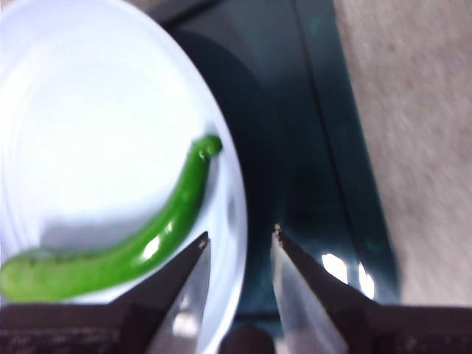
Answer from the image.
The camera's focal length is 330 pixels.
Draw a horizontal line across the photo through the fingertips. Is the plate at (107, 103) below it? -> no
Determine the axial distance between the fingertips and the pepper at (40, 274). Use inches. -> roughly 1.4 in
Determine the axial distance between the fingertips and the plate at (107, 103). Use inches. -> roughly 2.9 in
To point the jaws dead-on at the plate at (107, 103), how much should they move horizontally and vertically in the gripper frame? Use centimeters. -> 7.1 cm to the left, 4.4 cm up
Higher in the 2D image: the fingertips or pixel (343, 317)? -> the fingertips
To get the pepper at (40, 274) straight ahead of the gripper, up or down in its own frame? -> down
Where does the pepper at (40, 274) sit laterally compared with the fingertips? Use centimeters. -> 10.4 cm to the left
